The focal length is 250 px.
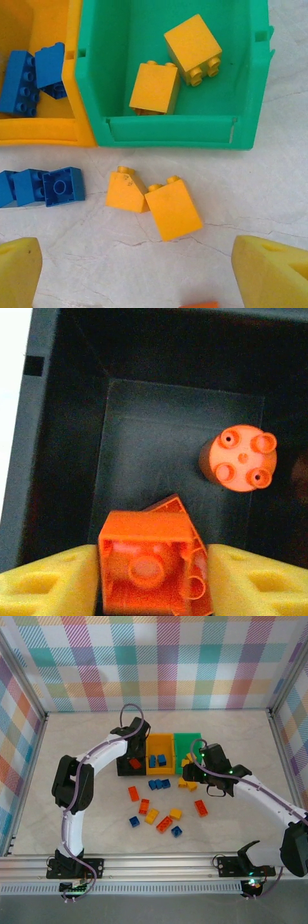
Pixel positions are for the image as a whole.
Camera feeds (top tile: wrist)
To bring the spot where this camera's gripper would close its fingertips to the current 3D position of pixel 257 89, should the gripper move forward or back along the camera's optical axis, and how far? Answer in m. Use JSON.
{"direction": "forward", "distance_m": 0.063}

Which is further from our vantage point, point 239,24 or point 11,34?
point 11,34

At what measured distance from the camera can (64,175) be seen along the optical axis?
23.1 cm

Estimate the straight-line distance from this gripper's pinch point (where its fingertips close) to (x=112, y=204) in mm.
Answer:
112

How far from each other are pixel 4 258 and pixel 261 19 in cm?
17.0

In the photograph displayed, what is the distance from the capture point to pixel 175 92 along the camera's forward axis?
8.46 inches

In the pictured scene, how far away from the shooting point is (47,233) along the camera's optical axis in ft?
0.80

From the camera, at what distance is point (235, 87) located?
208 millimetres

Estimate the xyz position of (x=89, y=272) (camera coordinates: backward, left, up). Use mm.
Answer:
(-228, 60, -110)

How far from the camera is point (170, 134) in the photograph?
0.626ft

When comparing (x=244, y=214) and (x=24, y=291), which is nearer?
(x=24, y=291)

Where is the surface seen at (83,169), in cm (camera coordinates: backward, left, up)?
(-24.5, 7.0, -1.5)

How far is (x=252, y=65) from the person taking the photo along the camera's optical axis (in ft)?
0.48

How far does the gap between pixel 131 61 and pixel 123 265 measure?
19.1 cm

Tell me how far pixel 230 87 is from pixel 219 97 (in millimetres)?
12

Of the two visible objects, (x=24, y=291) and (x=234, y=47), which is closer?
(x=24, y=291)

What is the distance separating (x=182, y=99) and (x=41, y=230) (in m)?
0.19

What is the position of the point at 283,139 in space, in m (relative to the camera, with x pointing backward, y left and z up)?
(-0.210, -0.103, 0.012)

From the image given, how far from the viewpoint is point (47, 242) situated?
0.794 feet

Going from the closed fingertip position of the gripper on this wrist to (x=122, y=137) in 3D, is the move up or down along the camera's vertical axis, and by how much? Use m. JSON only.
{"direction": "up", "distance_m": 0.048}

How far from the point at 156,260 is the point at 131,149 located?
10.1cm

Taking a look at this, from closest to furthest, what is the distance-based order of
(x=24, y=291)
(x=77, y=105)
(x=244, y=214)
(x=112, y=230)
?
(x=24, y=291) → (x=77, y=105) → (x=244, y=214) → (x=112, y=230)

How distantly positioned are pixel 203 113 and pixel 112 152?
91 millimetres

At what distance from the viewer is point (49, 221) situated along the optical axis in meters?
0.24

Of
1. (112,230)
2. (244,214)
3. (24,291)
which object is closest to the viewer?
(24,291)

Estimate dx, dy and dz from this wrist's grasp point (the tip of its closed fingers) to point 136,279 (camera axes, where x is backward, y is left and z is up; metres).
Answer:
(-0.126, 0.009, -0.075)

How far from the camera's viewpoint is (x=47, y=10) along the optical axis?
27.7cm
